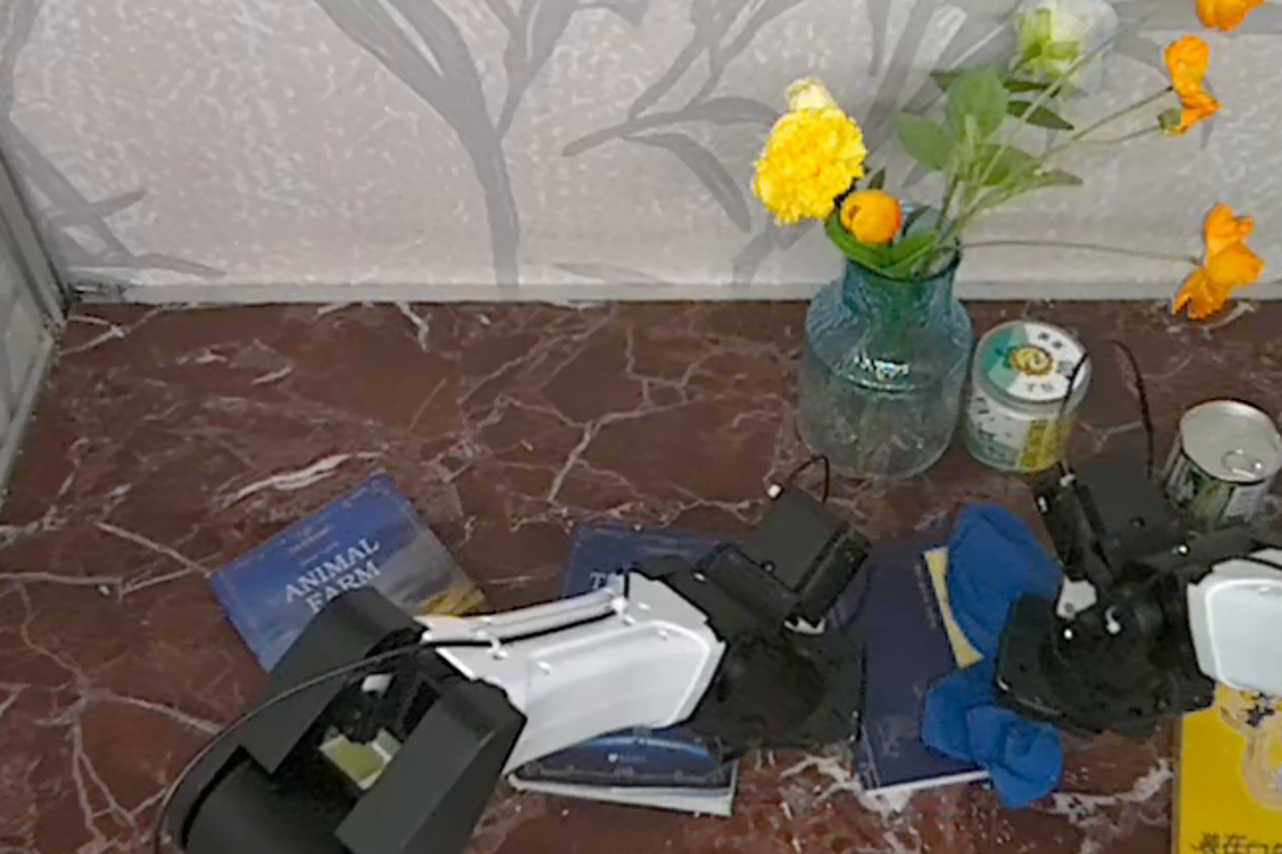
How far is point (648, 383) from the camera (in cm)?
117.7
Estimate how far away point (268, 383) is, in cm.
118.3
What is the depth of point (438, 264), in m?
1.259
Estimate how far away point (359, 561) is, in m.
1.049
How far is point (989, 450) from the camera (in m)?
1.104
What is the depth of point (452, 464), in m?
1.125
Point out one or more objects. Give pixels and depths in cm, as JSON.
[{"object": "green labelled tin can", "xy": [1031, 371], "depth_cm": 106.8}, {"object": "glass vase with flowers", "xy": [888, 355], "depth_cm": 104.2}]
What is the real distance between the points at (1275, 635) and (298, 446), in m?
0.752
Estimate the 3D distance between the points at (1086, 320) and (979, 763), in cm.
44.8
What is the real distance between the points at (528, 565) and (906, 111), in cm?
45.7
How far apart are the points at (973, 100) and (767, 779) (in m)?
0.466
